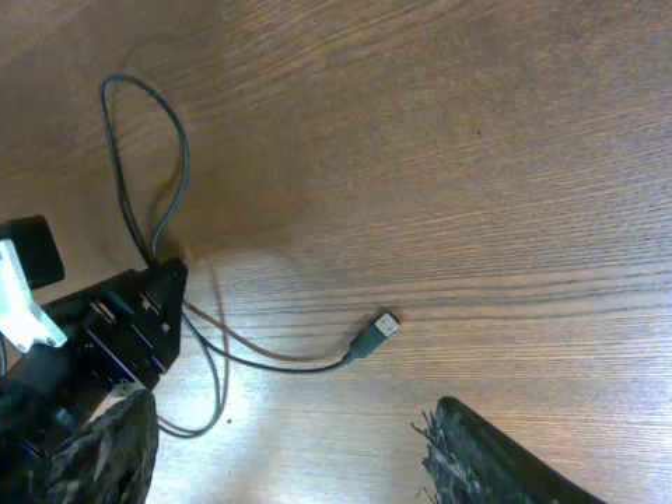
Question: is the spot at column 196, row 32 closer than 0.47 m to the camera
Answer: Yes

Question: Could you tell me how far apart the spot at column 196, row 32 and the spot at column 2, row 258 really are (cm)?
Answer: Straight-line distance, the spot at column 196, row 32 to the spot at column 2, row 258: 18.0 cm.

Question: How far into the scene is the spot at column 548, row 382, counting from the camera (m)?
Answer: The camera sees the spot at column 548, row 382 at a depth of 0.285 m.

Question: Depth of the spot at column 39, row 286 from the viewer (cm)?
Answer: The distance from the camera to the spot at column 39, row 286 is 25.7 cm.

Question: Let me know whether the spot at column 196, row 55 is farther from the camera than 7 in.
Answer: Yes

